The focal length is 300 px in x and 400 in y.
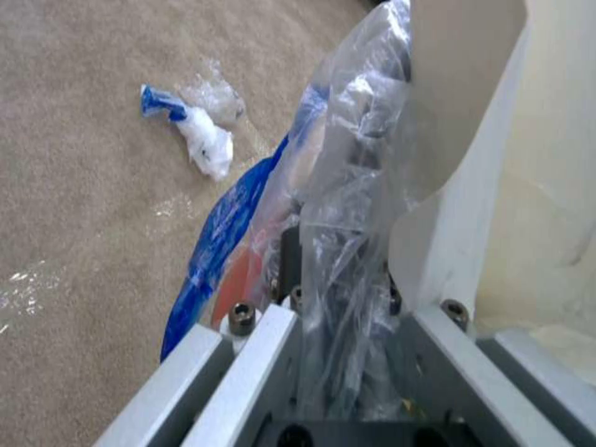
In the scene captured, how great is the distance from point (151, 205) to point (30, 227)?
0.14 m

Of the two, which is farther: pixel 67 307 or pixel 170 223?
pixel 170 223

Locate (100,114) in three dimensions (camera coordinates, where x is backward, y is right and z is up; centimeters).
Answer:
(-48.7, -31.4, 12.9)

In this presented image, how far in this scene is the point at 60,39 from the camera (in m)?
0.52

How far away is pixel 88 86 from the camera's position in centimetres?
50.2

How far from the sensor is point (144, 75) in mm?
581

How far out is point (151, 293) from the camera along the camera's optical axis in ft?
1.30

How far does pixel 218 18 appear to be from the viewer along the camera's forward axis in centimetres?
83.0

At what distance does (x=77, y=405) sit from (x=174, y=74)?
0.49m

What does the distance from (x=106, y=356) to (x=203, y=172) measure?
0.839ft

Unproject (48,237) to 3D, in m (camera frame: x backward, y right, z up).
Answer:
(-0.365, -0.299, -0.015)

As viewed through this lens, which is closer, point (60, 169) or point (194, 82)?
point (60, 169)

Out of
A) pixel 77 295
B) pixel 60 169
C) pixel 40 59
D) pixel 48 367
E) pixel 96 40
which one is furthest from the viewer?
pixel 96 40

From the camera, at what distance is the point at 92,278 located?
1.210 ft

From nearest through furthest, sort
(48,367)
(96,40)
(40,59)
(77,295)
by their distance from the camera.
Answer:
1. (48,367)
2. (77,295)
3. (40,59)
4. (96,40)

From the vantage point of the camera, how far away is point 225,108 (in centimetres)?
59.5

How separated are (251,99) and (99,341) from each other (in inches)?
20.20

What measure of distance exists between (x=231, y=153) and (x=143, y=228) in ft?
0.54

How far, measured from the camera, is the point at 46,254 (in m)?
0.36

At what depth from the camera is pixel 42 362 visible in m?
0.31

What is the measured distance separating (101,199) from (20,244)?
9.8cm

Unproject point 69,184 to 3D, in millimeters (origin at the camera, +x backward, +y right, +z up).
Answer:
(-409, -307, 37)

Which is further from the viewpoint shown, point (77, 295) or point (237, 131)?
point (237, 131)
